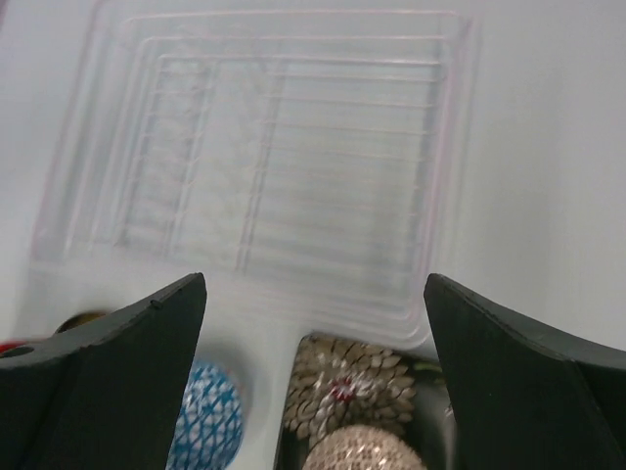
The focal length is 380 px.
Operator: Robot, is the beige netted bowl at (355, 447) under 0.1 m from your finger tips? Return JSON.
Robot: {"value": false}
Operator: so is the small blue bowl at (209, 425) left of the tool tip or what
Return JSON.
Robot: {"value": true}
